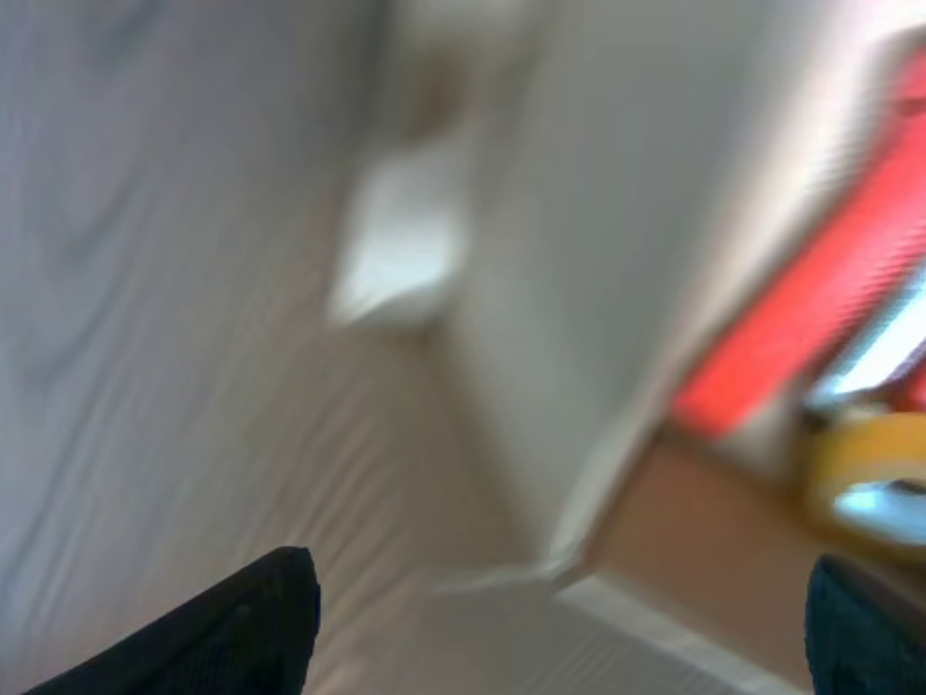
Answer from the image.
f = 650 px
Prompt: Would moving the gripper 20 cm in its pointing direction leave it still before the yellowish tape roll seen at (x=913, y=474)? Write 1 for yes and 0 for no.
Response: 0

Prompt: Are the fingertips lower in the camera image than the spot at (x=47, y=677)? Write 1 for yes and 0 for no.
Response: 0.

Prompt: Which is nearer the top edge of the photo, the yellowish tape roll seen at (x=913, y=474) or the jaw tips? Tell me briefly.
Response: The yellowish tape roll seen at (x=913, y=474) is nearer the top of the photo than the jaw tips.

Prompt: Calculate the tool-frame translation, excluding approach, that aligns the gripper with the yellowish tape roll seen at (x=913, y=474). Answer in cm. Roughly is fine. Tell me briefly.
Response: The gripper should go 11 cm right and 5 cm down.

